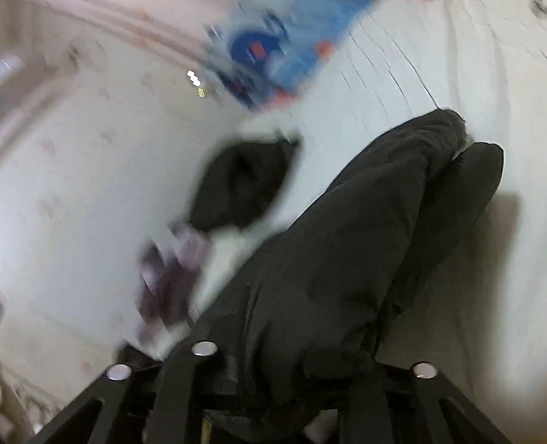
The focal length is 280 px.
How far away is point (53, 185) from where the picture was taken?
1122 mm

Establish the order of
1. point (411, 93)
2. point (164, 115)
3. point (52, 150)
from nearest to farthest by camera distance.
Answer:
point (411, 93) → point (52, 150) → point (164, 115)

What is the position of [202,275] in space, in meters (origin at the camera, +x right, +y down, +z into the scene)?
(-0.228, 0.174, 0.874)

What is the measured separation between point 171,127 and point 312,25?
39.22 inches

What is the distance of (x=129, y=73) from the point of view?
1.38 meters

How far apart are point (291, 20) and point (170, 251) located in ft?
3.20

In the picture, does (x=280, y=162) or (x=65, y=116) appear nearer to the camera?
(x=280, y=162)

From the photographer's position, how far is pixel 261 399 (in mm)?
72

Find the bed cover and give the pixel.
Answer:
[518,63]

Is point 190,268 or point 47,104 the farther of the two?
point 47,104

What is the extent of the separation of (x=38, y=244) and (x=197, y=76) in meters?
1.22

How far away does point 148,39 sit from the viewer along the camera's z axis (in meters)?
1.05

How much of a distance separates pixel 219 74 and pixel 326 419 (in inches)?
54.31

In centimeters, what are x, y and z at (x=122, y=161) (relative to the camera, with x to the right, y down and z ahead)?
(-80.8, -32.5, 132.3)

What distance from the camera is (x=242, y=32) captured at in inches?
38.34

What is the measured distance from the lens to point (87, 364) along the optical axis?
97.7cm

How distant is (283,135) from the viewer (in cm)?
96.8

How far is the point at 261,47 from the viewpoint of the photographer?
1.01 metres

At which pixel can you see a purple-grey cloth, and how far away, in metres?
(173,273), 0.834 metres
